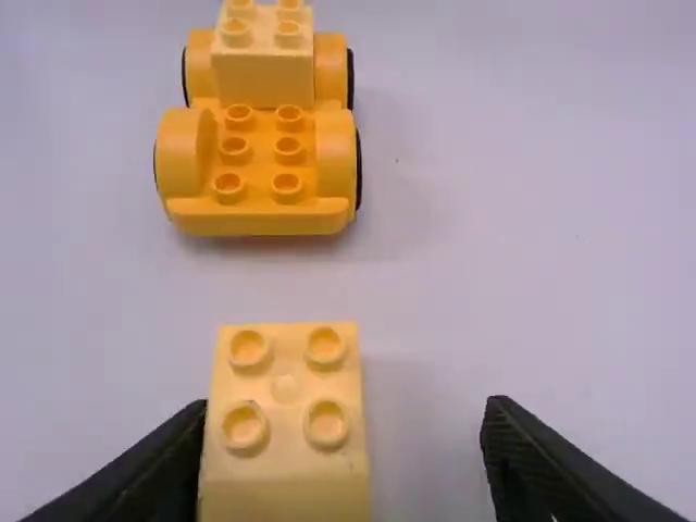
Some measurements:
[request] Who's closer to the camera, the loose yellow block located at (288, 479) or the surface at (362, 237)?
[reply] The loose yellow block located at (288, 479) sits closer.
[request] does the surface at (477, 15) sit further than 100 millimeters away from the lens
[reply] yes
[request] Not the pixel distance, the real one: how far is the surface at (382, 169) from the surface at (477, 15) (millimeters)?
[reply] Close to 145 millimeters.
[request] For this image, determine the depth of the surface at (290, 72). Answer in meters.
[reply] It's 0.134 meters away.
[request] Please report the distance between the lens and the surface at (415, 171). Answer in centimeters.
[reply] The camera is 16.2 centimeters from the surface at (415, 171).
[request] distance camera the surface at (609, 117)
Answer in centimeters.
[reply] It's roughly 18.9 centimeters from the lens.
